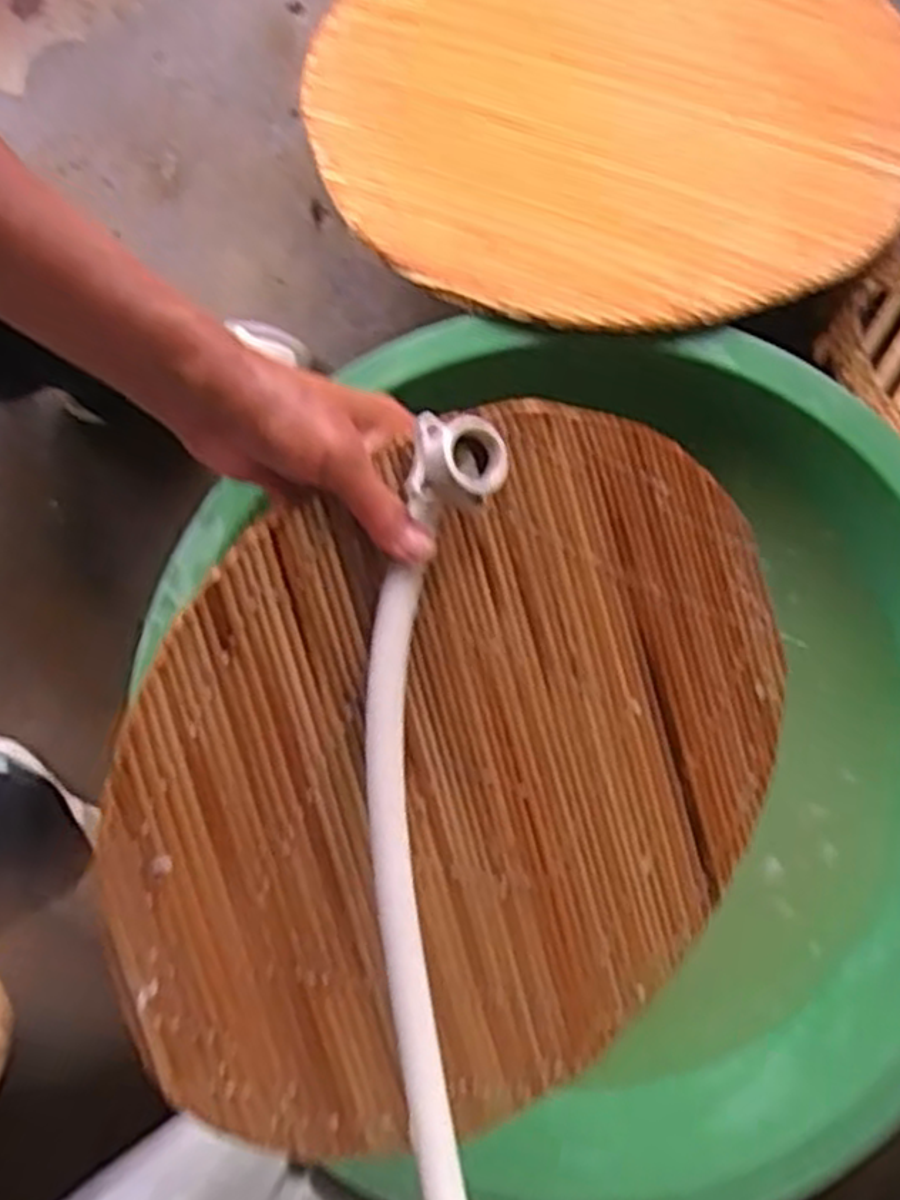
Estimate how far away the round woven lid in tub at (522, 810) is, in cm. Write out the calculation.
Edges: (480, 412), (475, 1133)
Real size ≈ 38.1 cm
Size in the image = sqrt((480 - 475)^2 + (1133 - 412)^2) = 721 px
Focal length ≈ 1000 px
Depth = focal length * real size / size in the image = 1000 * 38.1 / 721 = 52.8 cm
